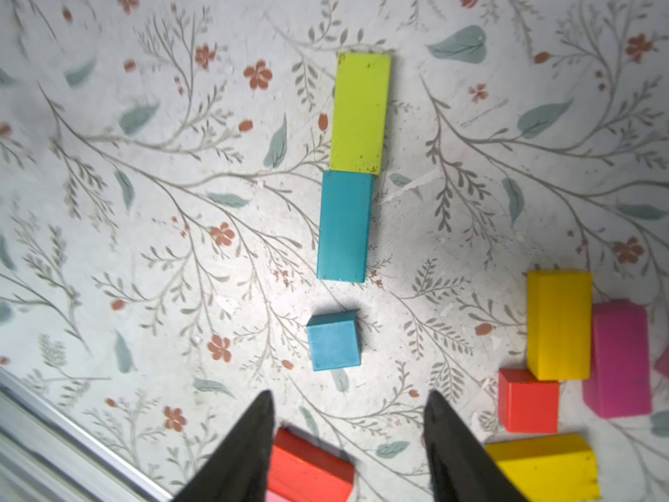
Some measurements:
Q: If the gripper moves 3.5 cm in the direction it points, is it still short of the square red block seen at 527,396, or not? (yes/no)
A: yes
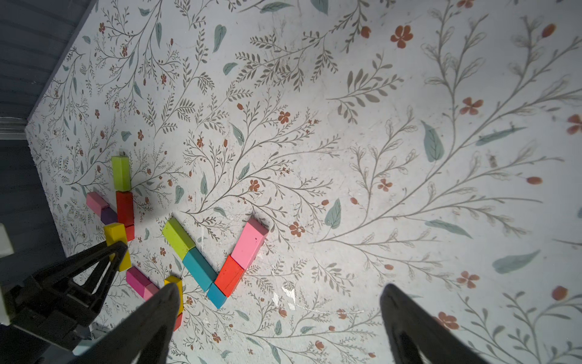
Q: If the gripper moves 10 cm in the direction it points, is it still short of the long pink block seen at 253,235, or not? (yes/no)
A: yes
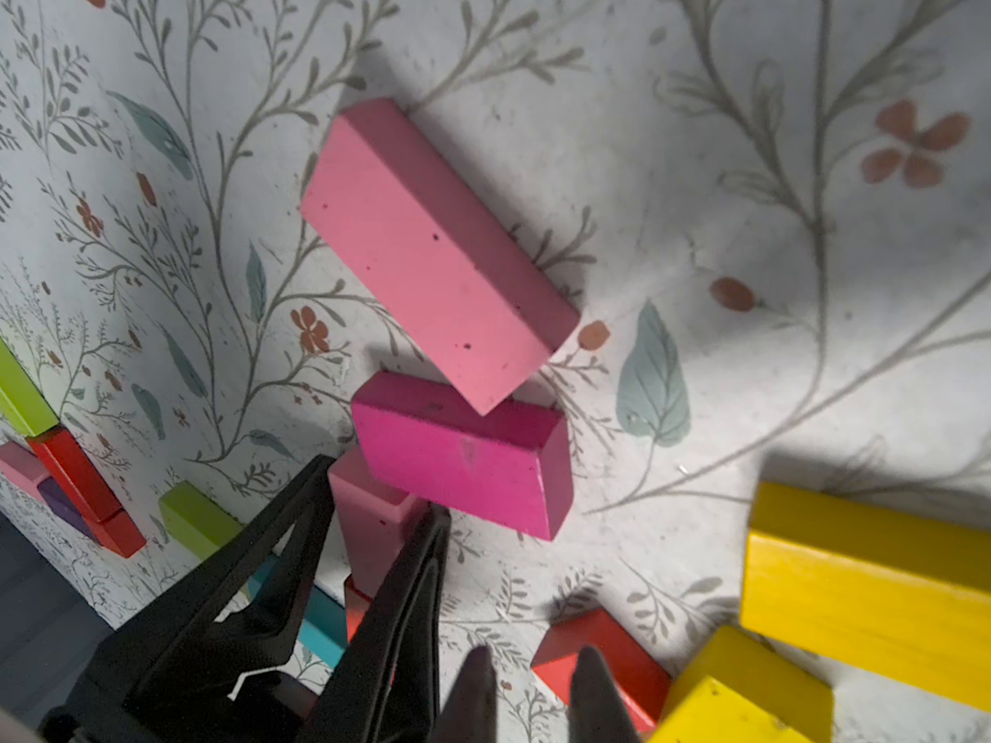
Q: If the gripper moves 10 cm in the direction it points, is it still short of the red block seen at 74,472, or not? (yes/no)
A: yes
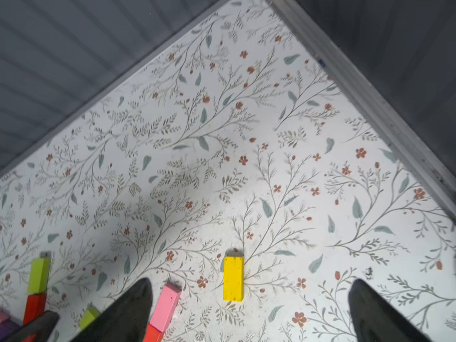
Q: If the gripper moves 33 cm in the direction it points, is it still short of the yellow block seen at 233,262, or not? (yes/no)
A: no
